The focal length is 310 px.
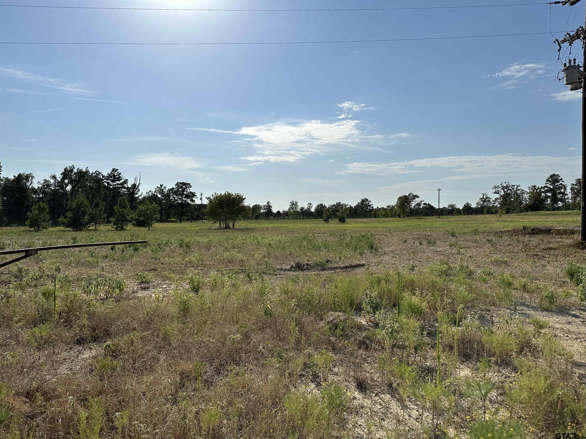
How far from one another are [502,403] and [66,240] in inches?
1281

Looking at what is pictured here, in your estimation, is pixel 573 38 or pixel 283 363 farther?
pixel 573 38

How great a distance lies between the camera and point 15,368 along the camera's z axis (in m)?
4.22

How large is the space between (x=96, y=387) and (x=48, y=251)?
19.5 meters

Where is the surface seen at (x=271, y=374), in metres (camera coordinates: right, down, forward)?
(-0.28, 2.08, 4.16)

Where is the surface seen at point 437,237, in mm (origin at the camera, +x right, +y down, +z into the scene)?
(12579, 1532, 26938)

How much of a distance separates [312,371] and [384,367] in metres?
1.04

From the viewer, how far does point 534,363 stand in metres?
4.30

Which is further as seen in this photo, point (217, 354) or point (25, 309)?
point (25, 309)

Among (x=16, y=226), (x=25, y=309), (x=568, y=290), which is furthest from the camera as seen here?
(x=16, y=226)

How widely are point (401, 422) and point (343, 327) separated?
256cm

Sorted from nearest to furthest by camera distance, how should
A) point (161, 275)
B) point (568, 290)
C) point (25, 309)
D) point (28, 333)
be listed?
point (28, 333), point (25, 309), point (568, 290), point (161, 275)

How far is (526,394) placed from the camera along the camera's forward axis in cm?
334

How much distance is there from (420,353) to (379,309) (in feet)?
6.51

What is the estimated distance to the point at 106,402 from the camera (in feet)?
11.7

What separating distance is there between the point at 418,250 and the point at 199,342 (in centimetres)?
1642

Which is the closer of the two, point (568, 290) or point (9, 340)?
point (9, 340)

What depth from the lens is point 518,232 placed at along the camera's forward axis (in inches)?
990

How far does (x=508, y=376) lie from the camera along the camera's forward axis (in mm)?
4254

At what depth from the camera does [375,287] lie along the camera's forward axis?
8.03 meters

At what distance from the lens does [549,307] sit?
703 centimetres

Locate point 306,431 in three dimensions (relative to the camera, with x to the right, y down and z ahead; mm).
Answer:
(133, 2163, 3168)

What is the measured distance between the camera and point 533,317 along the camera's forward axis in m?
5.99
